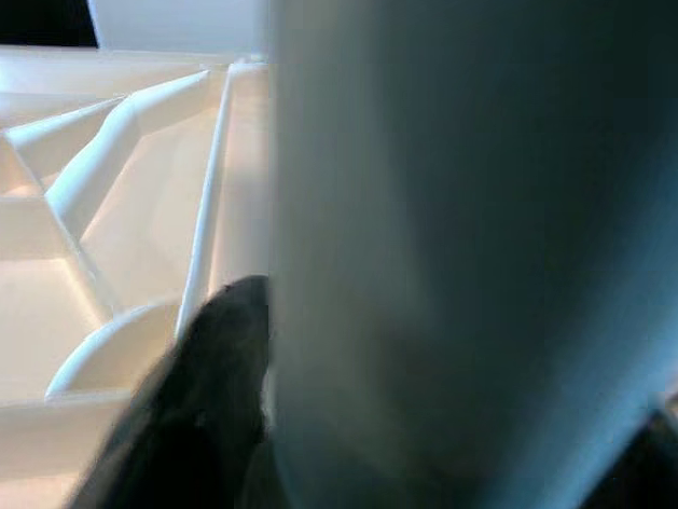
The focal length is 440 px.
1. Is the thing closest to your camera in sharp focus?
No, it is very blurry.
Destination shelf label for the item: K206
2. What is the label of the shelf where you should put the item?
The shelf label is K206.
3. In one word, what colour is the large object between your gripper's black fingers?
Grey
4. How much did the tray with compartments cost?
Can't tell from the photo.
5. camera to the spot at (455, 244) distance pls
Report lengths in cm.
Approx. 6.3 centimetres
